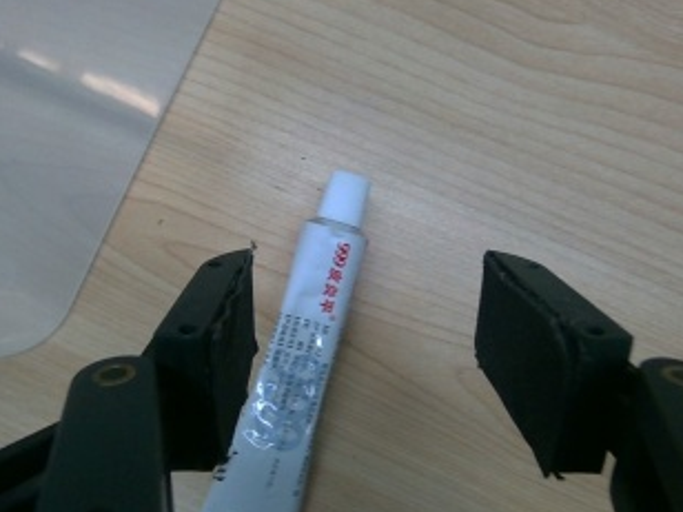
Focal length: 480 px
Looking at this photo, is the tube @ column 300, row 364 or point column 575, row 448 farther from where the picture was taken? tube @ column 300, row 364
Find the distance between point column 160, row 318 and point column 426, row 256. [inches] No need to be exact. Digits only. 4
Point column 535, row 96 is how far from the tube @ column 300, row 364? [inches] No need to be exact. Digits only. 5
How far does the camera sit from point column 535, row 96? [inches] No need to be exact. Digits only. 7
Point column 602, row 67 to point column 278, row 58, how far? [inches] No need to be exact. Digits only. 5
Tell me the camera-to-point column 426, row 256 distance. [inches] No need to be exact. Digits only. 7
